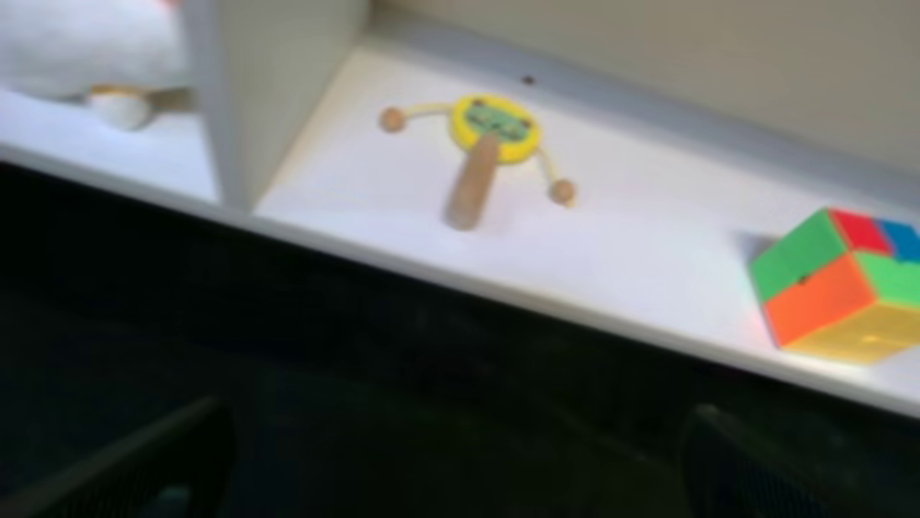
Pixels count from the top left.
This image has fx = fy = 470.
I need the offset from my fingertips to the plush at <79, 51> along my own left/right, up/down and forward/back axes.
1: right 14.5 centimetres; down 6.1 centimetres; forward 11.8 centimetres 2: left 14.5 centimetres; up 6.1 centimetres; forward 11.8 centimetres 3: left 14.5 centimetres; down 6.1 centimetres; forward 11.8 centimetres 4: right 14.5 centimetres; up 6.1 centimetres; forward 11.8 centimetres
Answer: 2: left 14.5 centimetres; up 6.1 centimetres; forward 11.8 centimetres
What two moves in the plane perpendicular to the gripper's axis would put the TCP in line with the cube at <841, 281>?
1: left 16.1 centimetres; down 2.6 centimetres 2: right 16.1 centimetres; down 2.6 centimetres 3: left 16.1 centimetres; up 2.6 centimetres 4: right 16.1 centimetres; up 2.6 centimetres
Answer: 2: right 16.1 centimetres; down 2.6 centimetres
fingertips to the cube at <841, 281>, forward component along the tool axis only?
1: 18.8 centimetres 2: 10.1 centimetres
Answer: 2: 10.1 centimetres
